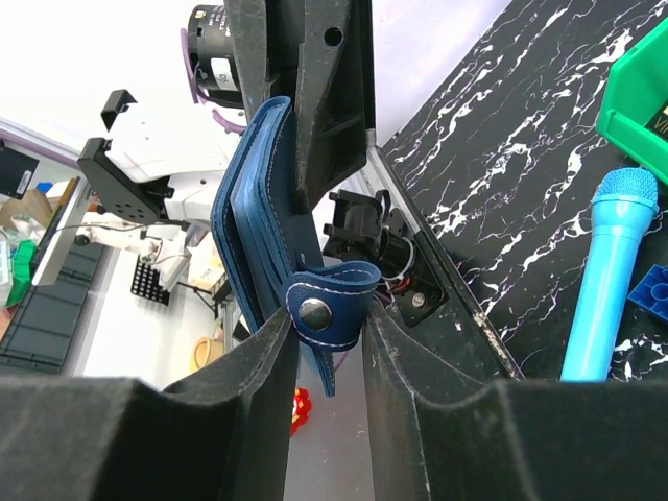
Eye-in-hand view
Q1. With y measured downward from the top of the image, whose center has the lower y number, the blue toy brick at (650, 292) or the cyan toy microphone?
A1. The cyan toy microphone.

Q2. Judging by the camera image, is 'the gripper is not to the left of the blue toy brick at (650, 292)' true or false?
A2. False.

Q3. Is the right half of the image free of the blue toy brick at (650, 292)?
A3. No.

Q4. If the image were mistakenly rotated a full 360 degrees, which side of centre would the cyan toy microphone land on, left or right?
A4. Right.

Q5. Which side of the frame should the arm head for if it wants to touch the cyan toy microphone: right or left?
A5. Right.

